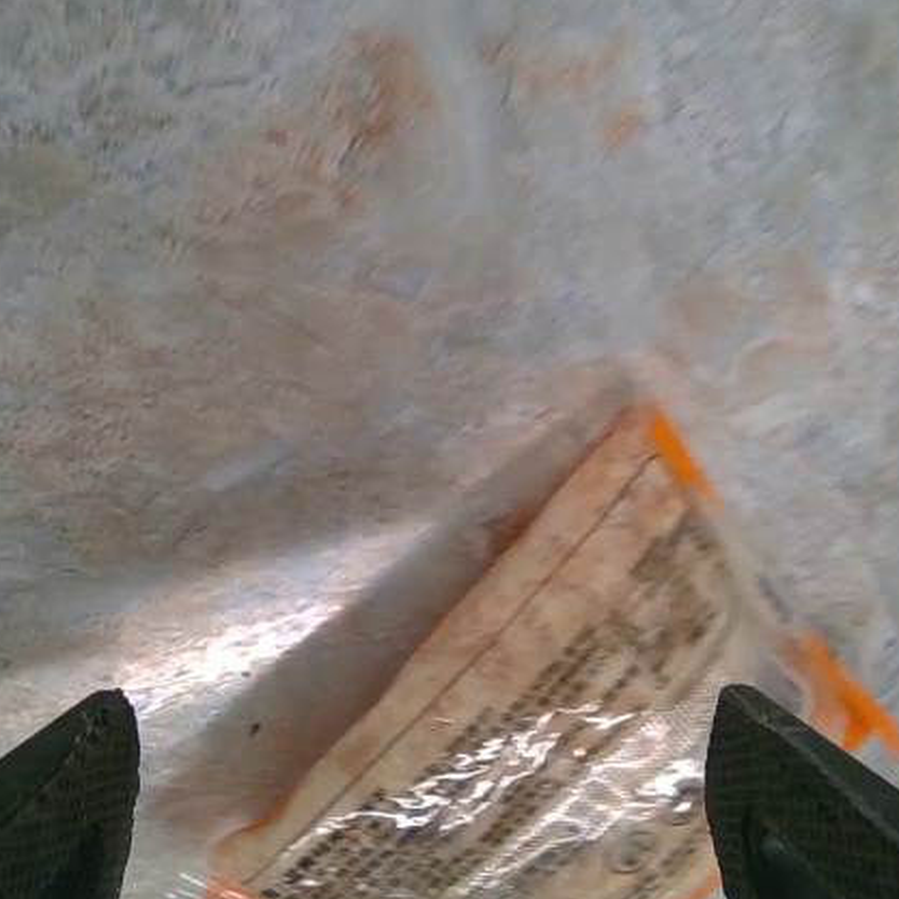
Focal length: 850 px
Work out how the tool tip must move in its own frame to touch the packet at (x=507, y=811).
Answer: 1.2 centimetres to the right, then 2.4 centimetres down, then 0.9 centimetres forward.
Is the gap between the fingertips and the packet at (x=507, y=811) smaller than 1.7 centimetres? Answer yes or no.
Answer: No.
